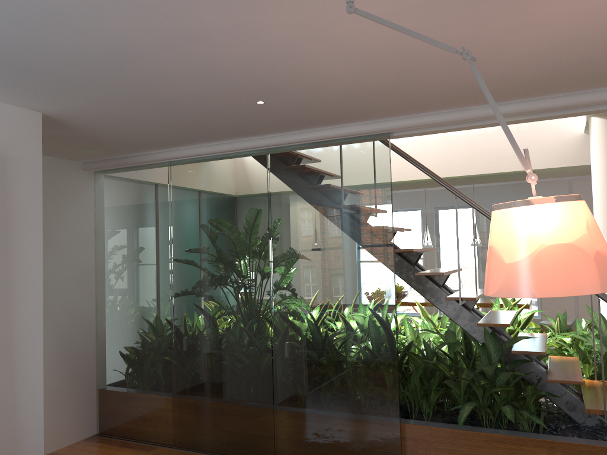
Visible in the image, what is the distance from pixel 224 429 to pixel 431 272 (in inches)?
76.0

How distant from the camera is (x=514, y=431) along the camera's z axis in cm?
324

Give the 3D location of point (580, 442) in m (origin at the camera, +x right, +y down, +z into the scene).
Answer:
(1.59, 1.24, 3.02)

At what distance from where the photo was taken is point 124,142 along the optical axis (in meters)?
3.81

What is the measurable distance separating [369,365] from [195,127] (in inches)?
76.1

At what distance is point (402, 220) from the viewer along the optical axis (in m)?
5.92

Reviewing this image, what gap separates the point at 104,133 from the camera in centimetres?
350

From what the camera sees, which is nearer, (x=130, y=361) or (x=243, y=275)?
(x=243, y=275)

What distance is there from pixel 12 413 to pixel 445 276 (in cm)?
284

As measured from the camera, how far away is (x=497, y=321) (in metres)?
3.45

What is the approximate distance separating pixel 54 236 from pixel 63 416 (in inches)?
57.4

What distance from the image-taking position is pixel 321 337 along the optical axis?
11.9ft

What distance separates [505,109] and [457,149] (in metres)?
2.53

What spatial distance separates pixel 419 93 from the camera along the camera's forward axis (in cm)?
284

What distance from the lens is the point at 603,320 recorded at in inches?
158

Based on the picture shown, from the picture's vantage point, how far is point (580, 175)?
5.72 metres

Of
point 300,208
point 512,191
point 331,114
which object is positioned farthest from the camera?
point 512,191

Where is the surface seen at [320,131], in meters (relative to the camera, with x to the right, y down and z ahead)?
(0.11, -0.65, 3.55)

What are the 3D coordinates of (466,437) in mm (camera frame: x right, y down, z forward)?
(1006, 1300, 3251)

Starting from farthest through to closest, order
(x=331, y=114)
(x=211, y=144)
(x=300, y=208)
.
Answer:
(x=211, y=144), (x=300, y=208), (x=331, y=114)

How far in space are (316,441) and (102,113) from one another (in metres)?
2.53

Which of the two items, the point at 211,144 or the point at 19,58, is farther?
the point at 211,144

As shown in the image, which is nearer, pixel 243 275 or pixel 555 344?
pixel 243 275
